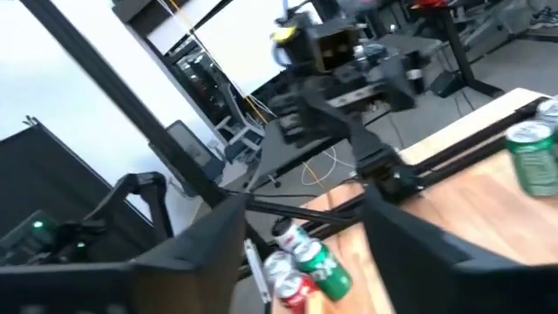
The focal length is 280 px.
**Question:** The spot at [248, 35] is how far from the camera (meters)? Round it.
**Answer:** 3.20 meters.

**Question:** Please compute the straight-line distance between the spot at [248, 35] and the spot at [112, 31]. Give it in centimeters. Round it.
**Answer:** 152 centimeters.

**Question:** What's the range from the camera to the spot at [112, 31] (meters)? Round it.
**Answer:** 3.12 meters.

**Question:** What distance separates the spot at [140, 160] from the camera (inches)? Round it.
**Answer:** 112 inches.

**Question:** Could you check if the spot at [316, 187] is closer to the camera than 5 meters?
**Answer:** Yep.

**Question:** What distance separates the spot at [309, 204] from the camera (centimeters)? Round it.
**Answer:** 87 centimeters.

